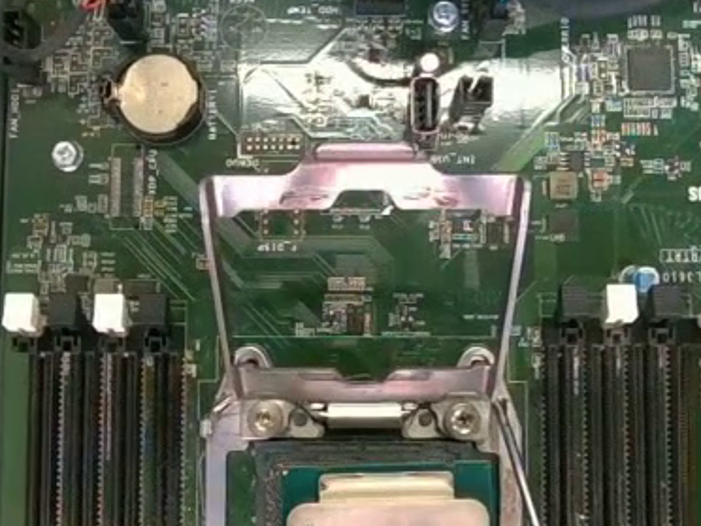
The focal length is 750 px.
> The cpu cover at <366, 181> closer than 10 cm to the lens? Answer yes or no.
no
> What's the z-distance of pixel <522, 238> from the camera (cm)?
18.3 cm
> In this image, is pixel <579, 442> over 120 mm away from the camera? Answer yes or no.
yes
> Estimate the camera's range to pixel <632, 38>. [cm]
19.0 cm
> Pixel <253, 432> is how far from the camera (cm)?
17.4 cm
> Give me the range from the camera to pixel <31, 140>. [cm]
18.8 cm
